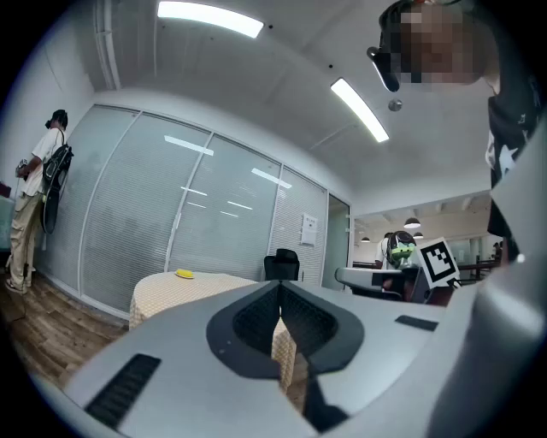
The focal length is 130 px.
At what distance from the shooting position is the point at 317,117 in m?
2.08

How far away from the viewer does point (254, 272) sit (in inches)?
57.42

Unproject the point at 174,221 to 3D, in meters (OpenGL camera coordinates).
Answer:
(-1.000, -0.041, -1.099)

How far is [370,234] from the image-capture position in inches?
123.62

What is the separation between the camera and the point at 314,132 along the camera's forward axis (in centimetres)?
241.4

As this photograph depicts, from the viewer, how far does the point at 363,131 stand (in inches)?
80.34

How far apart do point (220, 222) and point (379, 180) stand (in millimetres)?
3280

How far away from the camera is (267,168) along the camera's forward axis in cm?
175.4

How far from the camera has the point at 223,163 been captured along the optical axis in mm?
1435

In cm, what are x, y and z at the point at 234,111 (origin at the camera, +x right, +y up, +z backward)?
(-61.1, 159.9, -157.4)

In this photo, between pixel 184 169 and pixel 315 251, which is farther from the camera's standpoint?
pixel 315 251

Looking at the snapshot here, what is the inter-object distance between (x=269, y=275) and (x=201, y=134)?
1.88 m

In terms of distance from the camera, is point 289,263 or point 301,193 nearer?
point 289,263

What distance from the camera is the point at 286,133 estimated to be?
204.2cm

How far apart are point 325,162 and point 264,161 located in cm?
145.7

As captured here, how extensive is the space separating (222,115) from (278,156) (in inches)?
40.31

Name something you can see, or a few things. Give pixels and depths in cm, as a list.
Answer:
- corn cob (185, 275): 81.8 cm

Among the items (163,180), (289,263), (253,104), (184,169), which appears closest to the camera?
(163,180)
